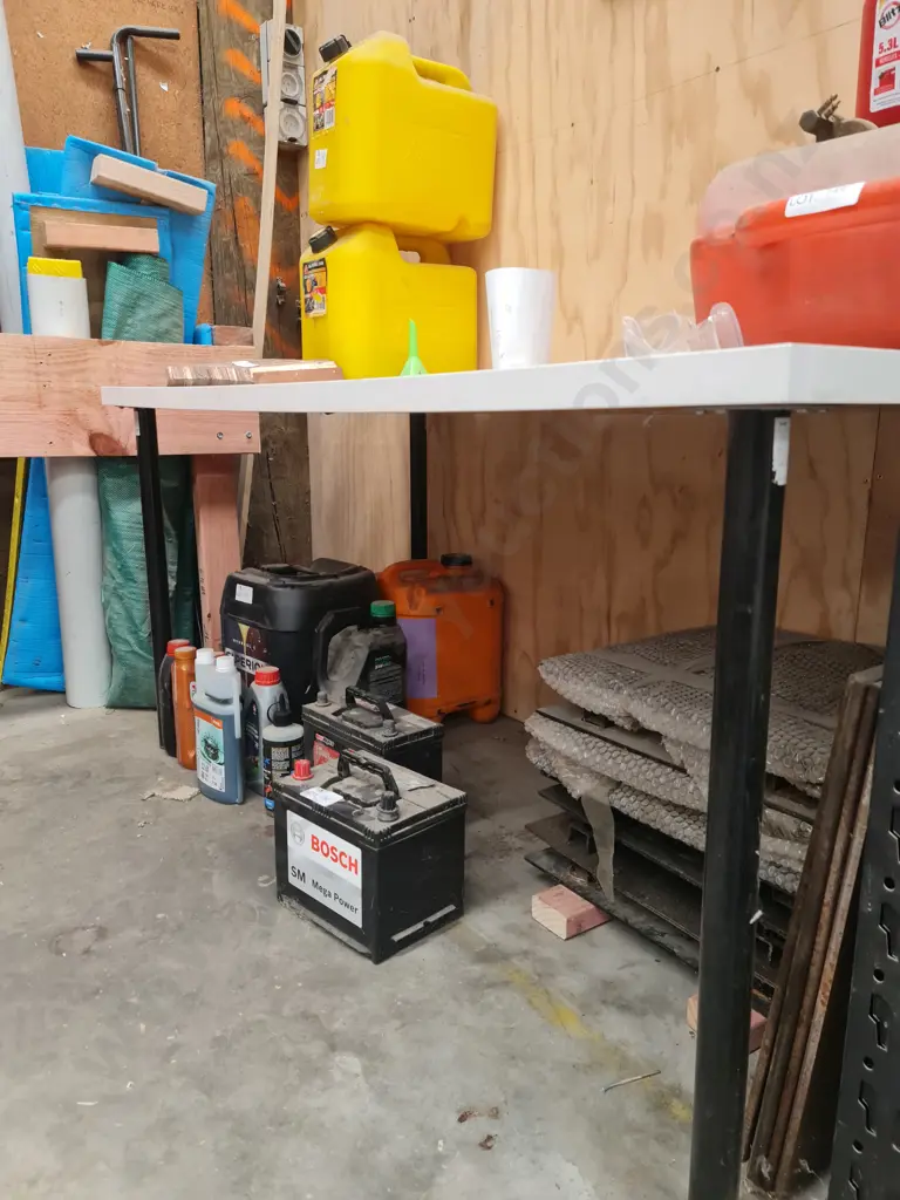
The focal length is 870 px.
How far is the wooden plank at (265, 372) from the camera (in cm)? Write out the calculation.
Edge pixels: (167, 376), (339, 368)
Real size ≈ 28.5 cm
Size in the image = √((339 − 167)² + (376 − 368)²) = 172 px
Distance from the camera = focal length × real size ÷ size in the image = 870 × 28.5 ÷ 172 = 144.2 cm
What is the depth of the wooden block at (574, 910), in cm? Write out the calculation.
Edge pixels: (534, 894), (589, 931)
Real size ≈ 9.3 cm
Size in the image = √((589 − 534)² + (931 − 894)²) = 66 px
Distance from the camera = focal length × real size ÷ size in the image = 870 × 9.3 ÷ 66 = 122.6 cm
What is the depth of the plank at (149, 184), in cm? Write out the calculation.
Edge pixels: (91, 167), (207, 205)
Real size ≈ 29.2 cm
Size in the image = √((207 − 91)² + (205 − 167)²) = 122 px
Distance from the camera = focal length × real size ÷ size in the image = 870 × 29.2 ÷ 122 = 208.2 cm
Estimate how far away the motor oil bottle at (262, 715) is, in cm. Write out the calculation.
Edge pixels: (262, 667), (262, 795)
Real size ≈ 24.7 cm
Size in the image = 795 − 667 = 128 px
Distance from the camera = focal length × real size ÷ size in the image = 870 × 24.7 ÷ 128 = 167.9 cm
